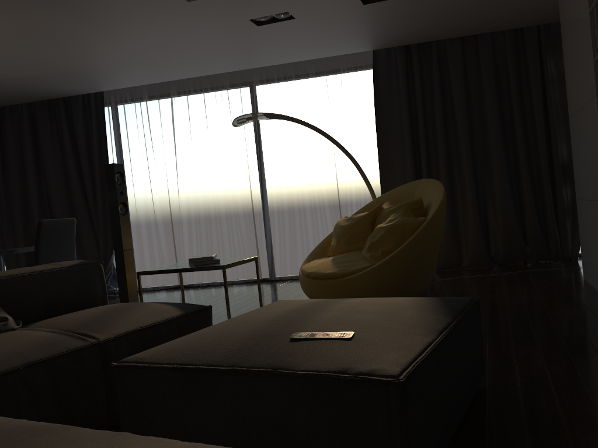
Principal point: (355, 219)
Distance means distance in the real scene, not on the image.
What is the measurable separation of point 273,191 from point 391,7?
9.05 feet

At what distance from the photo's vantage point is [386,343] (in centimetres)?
156

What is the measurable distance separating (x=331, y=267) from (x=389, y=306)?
5.99 ft

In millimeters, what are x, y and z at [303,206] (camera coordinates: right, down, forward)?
(-634, -147, 6247)

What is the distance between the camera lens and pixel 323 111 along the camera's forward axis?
622 cm

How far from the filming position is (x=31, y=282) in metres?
2.65

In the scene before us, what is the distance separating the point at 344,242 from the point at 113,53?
2.89 m

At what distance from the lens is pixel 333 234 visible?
4.44 m

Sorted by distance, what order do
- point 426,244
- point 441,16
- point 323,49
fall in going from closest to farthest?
point 426,244, point 441,16, point 323,49

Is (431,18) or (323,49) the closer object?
(431,18)

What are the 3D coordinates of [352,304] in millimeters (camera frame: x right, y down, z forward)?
(-13, 341, 2040)

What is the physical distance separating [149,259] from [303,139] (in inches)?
100

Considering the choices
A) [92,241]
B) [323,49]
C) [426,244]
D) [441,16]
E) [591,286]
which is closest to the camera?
[426,244]

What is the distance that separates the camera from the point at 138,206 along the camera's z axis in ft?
21.6

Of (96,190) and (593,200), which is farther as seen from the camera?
(96,190)

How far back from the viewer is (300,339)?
1646mm

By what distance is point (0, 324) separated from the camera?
214 cm

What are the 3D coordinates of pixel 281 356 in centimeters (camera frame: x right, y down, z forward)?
(-22, 42, 155)

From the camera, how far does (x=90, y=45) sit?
15.1 ft

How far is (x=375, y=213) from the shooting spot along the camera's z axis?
4.27 m

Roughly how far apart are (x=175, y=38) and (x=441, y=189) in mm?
2777

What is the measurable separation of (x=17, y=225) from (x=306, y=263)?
14.5ft

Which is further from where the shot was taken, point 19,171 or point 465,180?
point 19,171
